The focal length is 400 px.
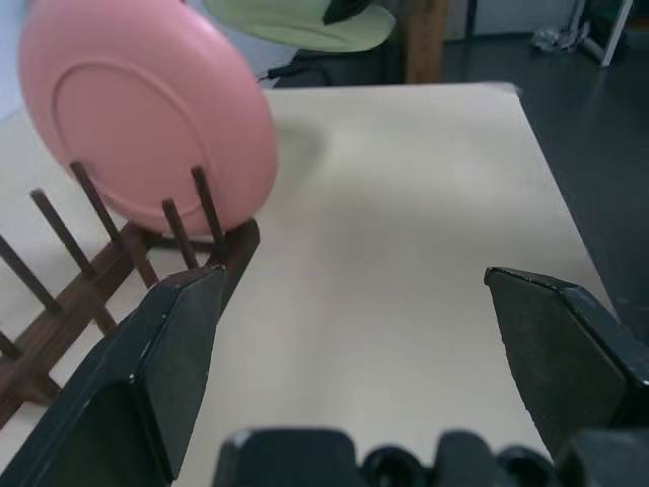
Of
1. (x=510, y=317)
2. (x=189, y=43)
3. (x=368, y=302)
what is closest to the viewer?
(x=510, y=317)

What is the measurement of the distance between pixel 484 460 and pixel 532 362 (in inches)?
1.60

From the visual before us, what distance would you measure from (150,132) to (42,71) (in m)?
0.074

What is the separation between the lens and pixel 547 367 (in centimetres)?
7.8

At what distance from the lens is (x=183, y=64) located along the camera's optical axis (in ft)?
0.727

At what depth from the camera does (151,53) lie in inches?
8.65

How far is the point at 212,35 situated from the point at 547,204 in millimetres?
300

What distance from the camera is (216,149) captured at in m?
0.250

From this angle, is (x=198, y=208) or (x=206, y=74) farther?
(x=198, y=208)

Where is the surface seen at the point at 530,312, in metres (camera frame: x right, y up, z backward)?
(0.044, -0.014, -0.085)

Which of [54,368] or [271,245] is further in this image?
[271,245]

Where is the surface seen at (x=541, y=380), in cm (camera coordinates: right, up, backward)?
(4.4, -2.7, -8.0)

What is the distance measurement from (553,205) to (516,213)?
35mm

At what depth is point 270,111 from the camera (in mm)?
249

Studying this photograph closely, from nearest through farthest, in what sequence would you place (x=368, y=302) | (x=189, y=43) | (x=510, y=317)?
1. (x=510, y=317)
2. (x=189, y=43)
3. (x=368, y=302)

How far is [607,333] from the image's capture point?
0.067 meters

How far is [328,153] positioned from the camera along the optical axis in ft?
1.485

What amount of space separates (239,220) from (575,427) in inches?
10.02

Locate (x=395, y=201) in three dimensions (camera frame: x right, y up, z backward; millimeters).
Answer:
(67, 41, -372)

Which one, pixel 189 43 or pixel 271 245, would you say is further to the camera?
pixel 271 245

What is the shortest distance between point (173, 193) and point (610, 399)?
275 mm

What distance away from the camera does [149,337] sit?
0.064m

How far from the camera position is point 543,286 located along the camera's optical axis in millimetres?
81
